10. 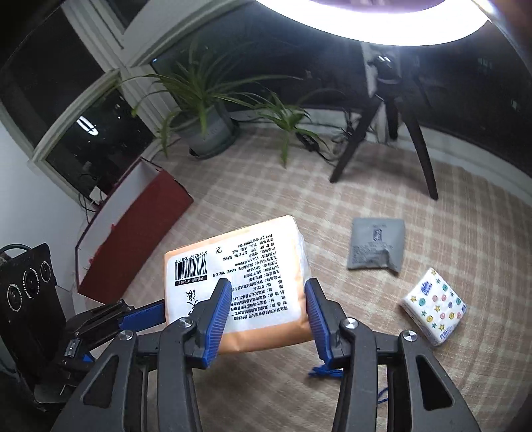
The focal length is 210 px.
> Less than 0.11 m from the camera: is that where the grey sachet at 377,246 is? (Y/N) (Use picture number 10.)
N
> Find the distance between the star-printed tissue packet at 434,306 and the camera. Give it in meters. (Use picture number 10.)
It's 0.149 m away.
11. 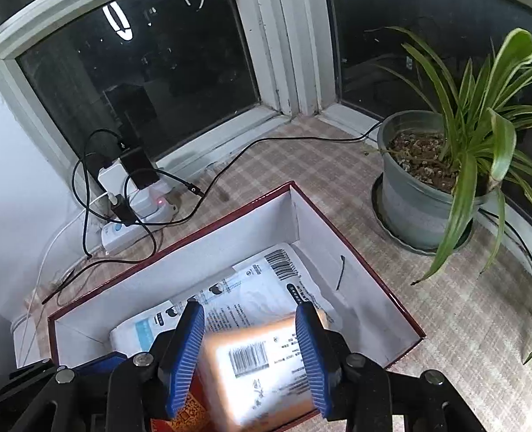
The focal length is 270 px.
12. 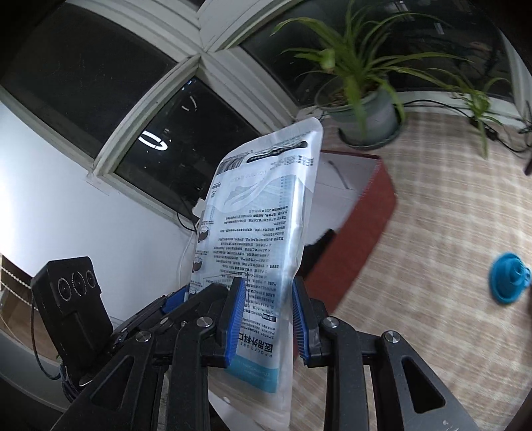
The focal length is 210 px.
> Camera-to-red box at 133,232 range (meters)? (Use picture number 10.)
The depth is 0.325 m.
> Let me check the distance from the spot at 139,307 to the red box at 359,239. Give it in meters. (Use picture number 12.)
Roughly 0.527 m.
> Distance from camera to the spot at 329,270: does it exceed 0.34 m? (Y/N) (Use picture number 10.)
N
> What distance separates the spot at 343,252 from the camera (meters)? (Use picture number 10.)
Around 0.247 m.
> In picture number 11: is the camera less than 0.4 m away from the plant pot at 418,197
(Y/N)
Y
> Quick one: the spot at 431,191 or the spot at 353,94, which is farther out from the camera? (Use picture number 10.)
The more distant is the spot at 353,94.
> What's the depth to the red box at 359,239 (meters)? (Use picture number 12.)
It's 0.225 m away.
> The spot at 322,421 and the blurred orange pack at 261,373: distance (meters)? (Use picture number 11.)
About 0.100 m, straight-line.
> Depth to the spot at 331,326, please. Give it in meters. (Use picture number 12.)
Its depth is about 0.073 m.
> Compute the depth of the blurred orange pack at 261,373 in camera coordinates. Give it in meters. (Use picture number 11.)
I'd estimate 0.181 m.
